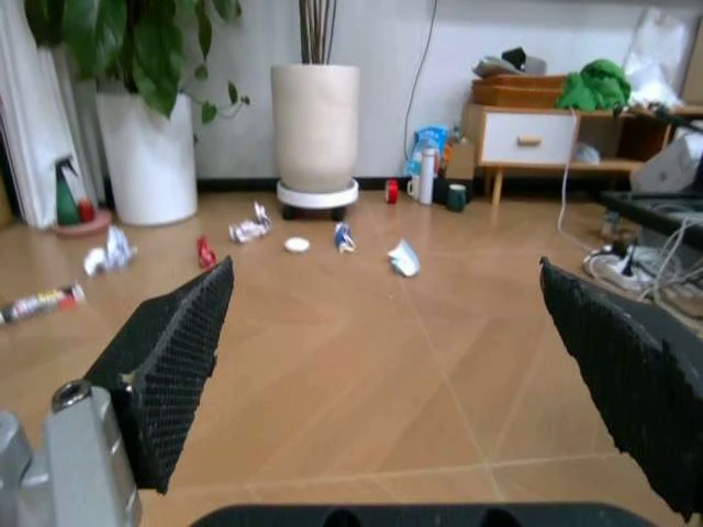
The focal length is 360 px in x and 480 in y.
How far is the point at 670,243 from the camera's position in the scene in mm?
1198

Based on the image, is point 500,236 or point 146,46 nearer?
point 146,46

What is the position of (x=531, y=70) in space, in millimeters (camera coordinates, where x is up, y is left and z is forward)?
(744, -924, 1785)

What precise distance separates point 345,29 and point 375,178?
631mm

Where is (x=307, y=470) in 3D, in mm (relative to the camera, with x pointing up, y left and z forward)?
(-260, 71, 601)

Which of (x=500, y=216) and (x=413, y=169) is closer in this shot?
(x=500, y=216)

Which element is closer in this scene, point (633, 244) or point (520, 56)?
point (633, 244)

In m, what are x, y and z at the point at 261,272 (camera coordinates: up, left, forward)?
(-0.017, 0.297, 1.212)

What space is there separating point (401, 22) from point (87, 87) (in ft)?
5.164

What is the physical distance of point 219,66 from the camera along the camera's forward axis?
1.893 meters

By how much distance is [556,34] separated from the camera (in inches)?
78.10

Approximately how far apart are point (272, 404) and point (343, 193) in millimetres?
1020

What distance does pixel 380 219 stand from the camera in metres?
1.689

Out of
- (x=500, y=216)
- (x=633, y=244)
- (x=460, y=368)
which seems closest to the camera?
(x=460, y=368)

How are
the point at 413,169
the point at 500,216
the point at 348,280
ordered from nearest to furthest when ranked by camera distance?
the point at 348,280
the point at 500,216
the point at 413,169

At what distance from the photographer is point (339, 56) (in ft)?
6.326

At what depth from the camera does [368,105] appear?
2.010 meters

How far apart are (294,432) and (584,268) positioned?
1.143m

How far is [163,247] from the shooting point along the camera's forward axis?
1.377 metres

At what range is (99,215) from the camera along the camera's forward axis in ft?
5.140

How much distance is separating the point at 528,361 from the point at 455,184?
1093mm

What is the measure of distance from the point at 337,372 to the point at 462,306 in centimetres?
45.1

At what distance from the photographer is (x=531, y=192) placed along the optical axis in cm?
215.0
